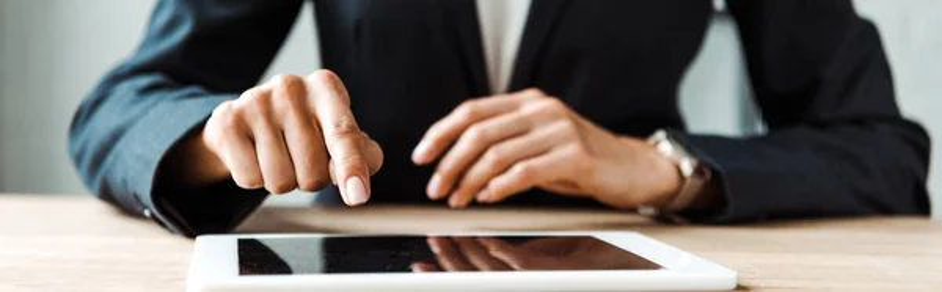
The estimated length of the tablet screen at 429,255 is 185 mm.
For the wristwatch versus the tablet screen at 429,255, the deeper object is the wristwatch.
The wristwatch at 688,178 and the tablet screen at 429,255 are 290 mm apart.
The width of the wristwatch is 45 mm.
